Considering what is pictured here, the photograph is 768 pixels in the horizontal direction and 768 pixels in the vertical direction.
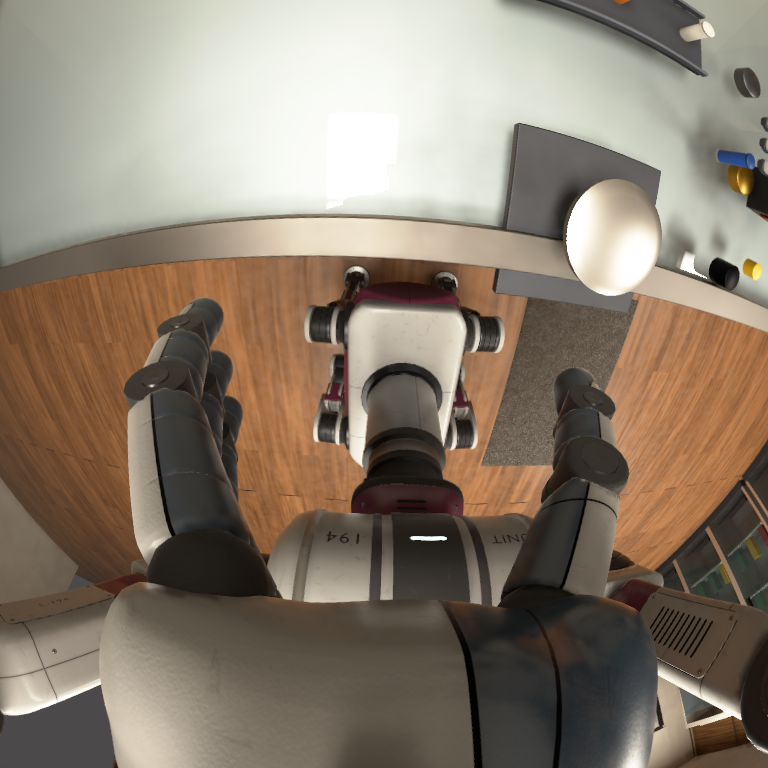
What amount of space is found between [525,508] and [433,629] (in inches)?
91.12

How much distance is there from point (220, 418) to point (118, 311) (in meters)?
1.728

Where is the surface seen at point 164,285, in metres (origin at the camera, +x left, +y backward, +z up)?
(0.928, -1.239, 0.416)

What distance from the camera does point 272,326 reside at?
1.353m

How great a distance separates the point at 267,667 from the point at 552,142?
38.4cm

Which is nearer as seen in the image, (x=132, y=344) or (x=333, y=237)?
(x=333, y=237)

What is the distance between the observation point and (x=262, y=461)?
1804 mm

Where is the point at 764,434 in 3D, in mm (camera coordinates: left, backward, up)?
(-3312, -1716, -440)

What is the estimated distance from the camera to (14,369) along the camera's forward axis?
4.904ft

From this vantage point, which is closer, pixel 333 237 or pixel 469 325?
pixel 333 237

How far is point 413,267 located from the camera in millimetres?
1211

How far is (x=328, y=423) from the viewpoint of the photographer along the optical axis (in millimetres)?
995

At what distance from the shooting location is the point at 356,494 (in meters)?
0.516

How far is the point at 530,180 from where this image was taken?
0.905ft

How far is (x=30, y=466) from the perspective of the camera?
215.0 cm

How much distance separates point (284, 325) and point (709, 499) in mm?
3821

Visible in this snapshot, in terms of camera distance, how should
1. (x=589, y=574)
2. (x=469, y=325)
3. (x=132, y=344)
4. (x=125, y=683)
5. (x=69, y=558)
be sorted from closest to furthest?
(x=125, y=683), (x=589, y=574), (x=469, y=325), (x=132, y=344), (x=69, y=558)

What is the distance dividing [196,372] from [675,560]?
4.768 metres

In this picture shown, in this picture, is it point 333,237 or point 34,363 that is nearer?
point 333,237

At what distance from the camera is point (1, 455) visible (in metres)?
2.149

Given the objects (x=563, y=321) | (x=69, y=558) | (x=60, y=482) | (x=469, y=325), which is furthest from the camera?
(x=69, y=558)

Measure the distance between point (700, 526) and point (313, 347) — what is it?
4.192 m

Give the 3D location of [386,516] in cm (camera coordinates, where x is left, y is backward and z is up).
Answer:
(-0.3, -37.2, -14.8)
